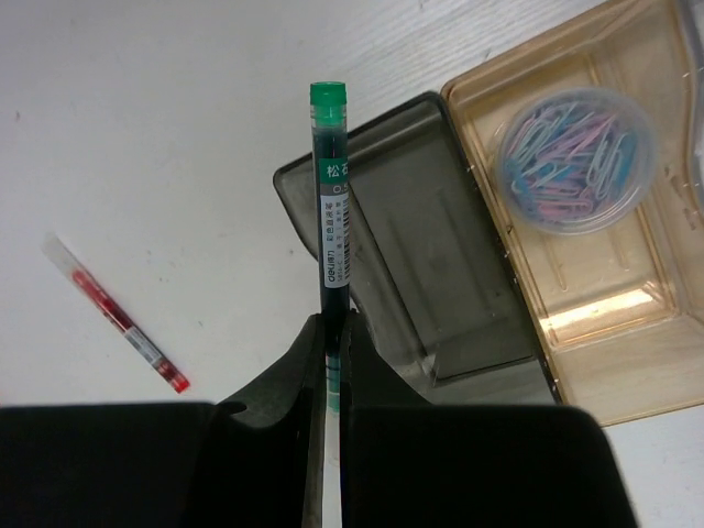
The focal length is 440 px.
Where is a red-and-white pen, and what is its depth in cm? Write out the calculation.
Location: (55, 250)
Edge pixels: (46, 240), (183, 390)
Size in pixels = sqrt((183 - 46)^2 + (390 - 240)^2) = 203 px
Real size ≈ 14.6 cm
Distance = focal length * real size / size in pixels = 440 * 14.6 / 203 = 31.6 cm
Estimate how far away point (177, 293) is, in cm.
29.6
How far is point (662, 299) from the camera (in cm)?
22.8
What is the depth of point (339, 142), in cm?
10.8
